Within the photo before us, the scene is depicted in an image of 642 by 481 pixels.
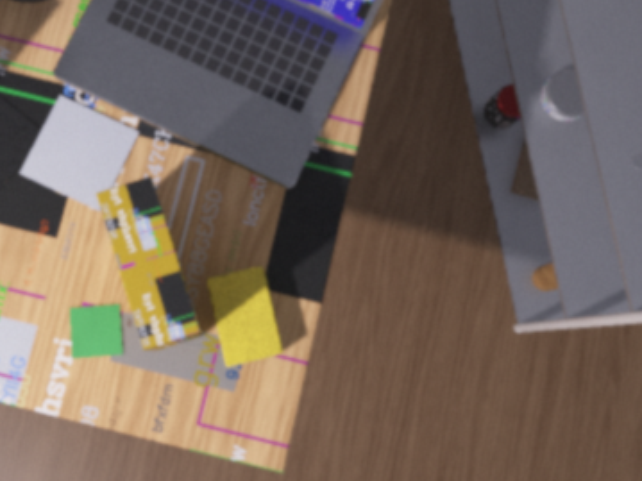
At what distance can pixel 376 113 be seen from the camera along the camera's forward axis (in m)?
1.982

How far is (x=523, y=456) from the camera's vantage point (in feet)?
6.347

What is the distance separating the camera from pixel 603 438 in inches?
77.00

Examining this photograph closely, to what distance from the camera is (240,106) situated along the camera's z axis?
46.54 inches

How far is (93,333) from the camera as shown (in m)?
1.141

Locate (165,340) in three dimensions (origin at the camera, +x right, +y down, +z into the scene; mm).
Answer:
(-150, 96, 944)

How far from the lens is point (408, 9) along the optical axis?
2.015m

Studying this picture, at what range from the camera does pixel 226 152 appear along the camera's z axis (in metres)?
1.174

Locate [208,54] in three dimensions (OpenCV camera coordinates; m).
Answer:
(-0.138, -0.227, 1.185)

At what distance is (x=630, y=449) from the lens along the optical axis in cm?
195.9

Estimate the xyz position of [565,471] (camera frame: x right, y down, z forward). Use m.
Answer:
(0.460, 0.434, 1.941)

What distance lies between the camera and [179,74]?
1.179 meters
